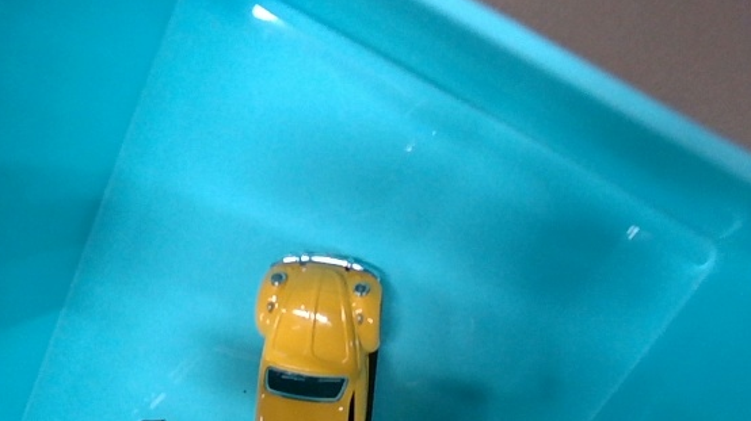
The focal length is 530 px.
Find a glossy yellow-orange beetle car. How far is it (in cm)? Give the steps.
Pixel: (312, 389)
Edge pixels: (259, 379), (373, 386)
Span in pixels = √((373 - 259)² + (386 - 379)²) = 114 px
Physical span ≈ 4.4 cm
Distance = focal length · physical span / span in pixels = 530 · 4.4 / 114 = 20.5 cm
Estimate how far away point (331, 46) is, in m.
0.19
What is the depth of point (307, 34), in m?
0.19
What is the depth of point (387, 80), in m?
0.19
